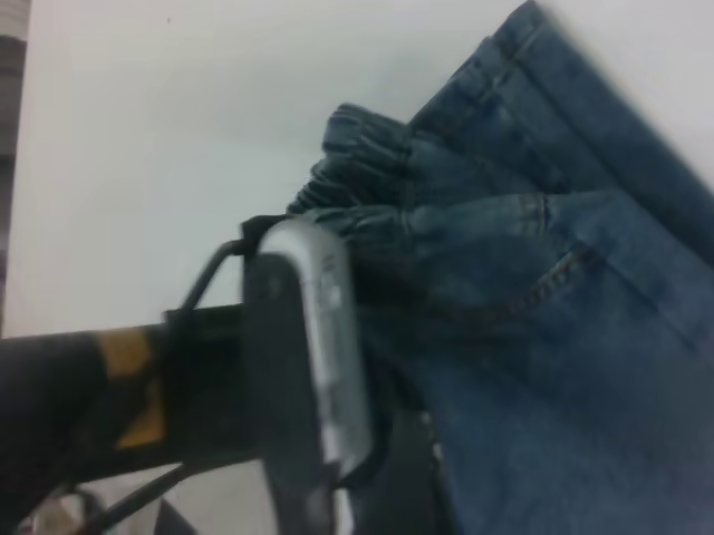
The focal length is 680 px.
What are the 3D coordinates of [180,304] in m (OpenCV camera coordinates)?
(-0.146, 0.027, 0.582)

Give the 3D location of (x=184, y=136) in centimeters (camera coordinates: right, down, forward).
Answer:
(-14.0, -11.5, 57.2)

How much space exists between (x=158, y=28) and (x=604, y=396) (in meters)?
0.499

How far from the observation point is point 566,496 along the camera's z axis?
293mm

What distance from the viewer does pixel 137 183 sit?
639 millimetres

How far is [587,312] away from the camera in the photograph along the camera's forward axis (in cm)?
28.4

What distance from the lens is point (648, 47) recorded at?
281 millimetres

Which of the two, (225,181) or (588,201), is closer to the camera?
(588,201)

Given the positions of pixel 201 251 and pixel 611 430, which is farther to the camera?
pixel 201 251

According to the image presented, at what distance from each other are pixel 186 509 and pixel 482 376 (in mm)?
371

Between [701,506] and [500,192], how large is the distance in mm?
153

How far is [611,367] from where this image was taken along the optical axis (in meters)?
0.280

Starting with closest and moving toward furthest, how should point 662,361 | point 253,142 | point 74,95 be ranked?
point 662,361 < point 253,142 < point 74,95

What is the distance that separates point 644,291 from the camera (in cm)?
27.1

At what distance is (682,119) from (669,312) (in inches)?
3.01

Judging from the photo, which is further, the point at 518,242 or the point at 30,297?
the point at 30,297

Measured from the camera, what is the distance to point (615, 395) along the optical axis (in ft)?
0.916

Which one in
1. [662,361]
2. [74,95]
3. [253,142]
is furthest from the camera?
[74,95]

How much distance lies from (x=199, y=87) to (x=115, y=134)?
0.541 feet

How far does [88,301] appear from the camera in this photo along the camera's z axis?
0.732m

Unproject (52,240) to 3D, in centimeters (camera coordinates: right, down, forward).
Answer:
(-35.3, -3.9, 80.9)

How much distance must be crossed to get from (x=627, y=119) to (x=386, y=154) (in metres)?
0.115

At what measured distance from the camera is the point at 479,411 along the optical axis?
304mm
